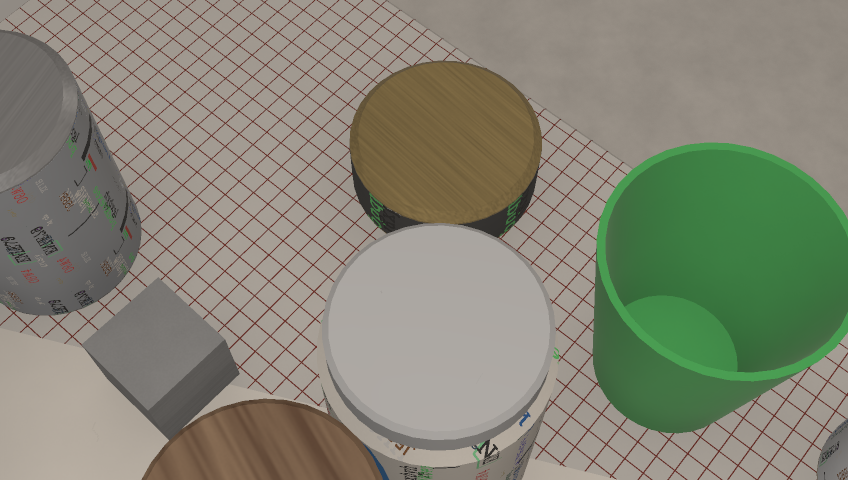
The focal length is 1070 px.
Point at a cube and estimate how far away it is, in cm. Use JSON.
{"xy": [163, 357], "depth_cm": 41.5}
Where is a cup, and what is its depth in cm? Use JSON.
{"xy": [714, 283], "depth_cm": 45.0}
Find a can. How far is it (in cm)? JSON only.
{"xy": [445, 149], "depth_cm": 46.5}
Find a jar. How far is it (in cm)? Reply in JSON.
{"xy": [440, 353], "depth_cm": 32.1}
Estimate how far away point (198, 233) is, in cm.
48.5
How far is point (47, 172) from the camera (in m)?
0.381
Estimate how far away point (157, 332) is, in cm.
42.0
